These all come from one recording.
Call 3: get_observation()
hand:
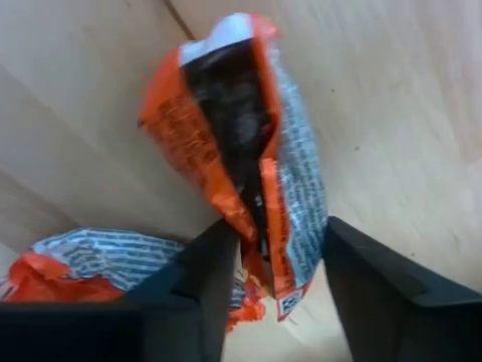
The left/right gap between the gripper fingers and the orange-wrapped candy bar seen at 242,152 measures 13 mm left.
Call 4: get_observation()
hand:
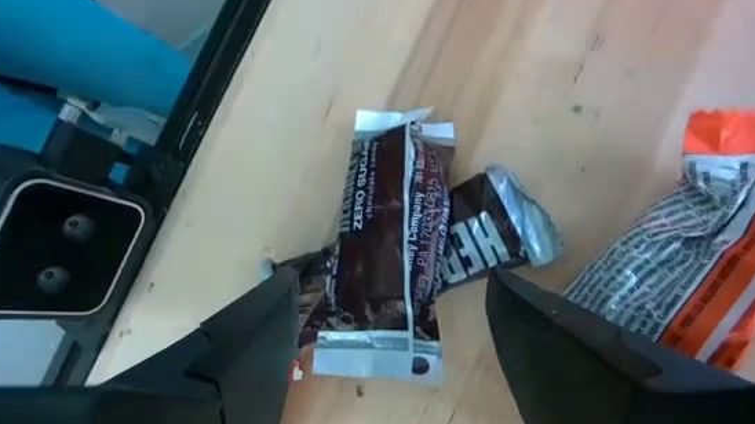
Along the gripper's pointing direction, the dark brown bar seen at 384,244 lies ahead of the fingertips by 9 mm.
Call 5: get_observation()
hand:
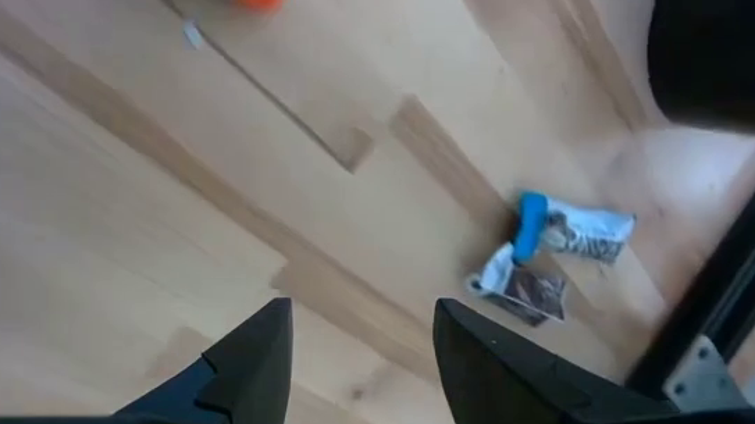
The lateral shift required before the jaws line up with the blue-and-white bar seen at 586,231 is 123 mm right.
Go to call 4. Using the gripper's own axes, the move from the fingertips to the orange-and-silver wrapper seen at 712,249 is 65 mm right, 16 mm up and 9 mm back.
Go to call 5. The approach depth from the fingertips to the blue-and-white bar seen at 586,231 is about 130 mm.
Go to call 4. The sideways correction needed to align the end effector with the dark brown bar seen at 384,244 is 5 mm left.
